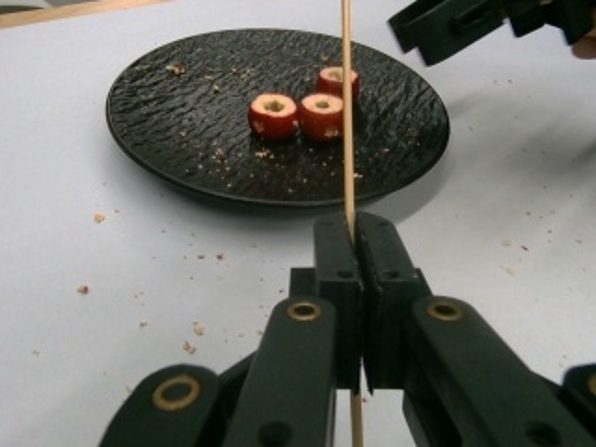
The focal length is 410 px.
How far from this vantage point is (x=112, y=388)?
145 millimetres

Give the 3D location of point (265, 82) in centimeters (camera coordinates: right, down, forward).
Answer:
(-2.3, -10.1, 29.1)

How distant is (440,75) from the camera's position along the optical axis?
13.63 inches

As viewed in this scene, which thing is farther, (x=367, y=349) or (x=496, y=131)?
(x=496, y=131)

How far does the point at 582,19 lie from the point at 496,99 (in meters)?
0.12

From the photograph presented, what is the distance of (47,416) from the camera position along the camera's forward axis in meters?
0.14

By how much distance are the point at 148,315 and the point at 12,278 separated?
63mm

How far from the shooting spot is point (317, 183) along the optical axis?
0.21 metres

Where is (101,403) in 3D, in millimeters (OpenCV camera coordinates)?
(-68, 63, 142)

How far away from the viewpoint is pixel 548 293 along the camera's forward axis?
0.615 ft

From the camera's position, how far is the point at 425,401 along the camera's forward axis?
70 mm

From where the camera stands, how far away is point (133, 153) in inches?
7.89

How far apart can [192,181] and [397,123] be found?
13.8 cm

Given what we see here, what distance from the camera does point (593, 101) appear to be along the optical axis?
33.2 cm

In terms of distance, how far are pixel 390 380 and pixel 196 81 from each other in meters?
0.25

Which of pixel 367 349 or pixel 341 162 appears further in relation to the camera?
pixel 341 162

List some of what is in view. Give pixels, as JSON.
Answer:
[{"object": "thin wooden skewer", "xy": [347, 112]}]

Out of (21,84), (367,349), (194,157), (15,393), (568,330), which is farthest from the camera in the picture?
(21,84)
